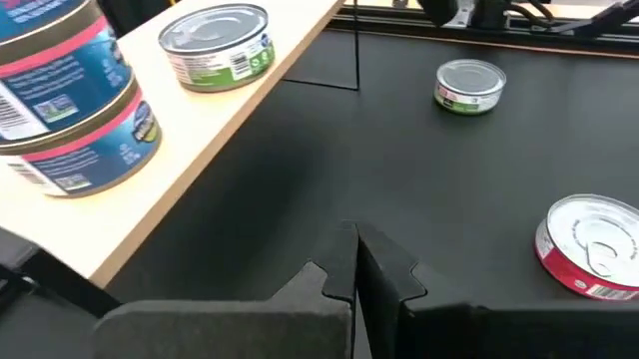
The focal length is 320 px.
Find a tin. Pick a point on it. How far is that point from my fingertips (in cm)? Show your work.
Where the fingertips would meet: at (352, 239), depth ≈ 11.0 cm
Tin: at (216, 43), depth ≈ 22.4 cm
Forward = object depth - fingertip depth = 22.4 - 11.0 = 11.4 cm
Right of the fingertips ≈ -8.4 cm
Down from the fingertips ≈ -11.7 cm
Total distance = √(forward² + right² + down²) = √(11.4² + (-8.4)² + (-11.7)²) = 18.4 cm
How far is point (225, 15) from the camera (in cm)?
25.3
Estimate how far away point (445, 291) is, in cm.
6.1
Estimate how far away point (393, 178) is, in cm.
37.3
